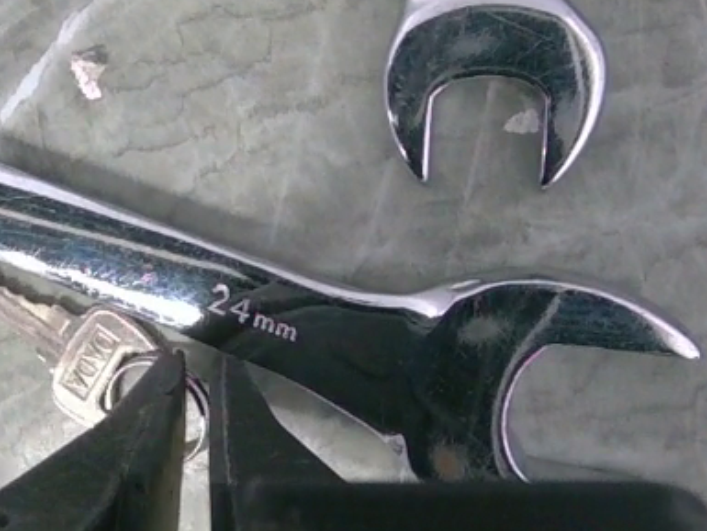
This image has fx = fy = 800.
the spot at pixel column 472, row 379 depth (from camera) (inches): 5.5
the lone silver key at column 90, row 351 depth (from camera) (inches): 6.1
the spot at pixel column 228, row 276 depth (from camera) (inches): 5.6
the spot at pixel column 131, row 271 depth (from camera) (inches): 5.6
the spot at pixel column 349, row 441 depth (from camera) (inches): 5.9
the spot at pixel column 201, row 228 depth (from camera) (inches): 5.7
